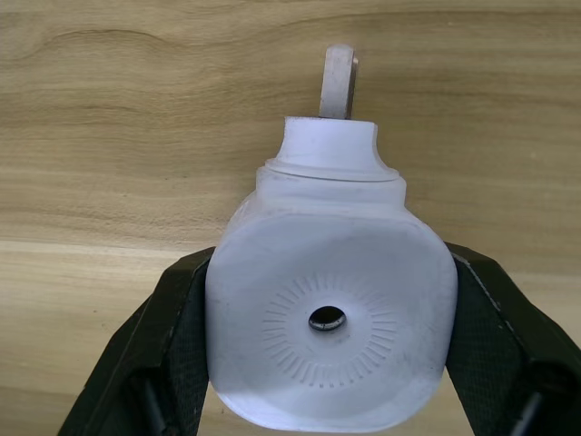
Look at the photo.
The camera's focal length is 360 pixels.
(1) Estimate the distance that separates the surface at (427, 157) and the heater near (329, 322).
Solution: 62 millimetres
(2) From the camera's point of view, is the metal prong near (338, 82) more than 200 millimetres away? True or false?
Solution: False
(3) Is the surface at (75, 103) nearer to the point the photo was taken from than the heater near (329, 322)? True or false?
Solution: False
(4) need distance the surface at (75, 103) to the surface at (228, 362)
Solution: 98 millimetres
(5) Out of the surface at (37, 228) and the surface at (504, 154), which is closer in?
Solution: The surface at (504, 154)
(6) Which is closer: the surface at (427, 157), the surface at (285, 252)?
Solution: The surface at (285, 252)
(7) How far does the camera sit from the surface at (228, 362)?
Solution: 79 millimetres
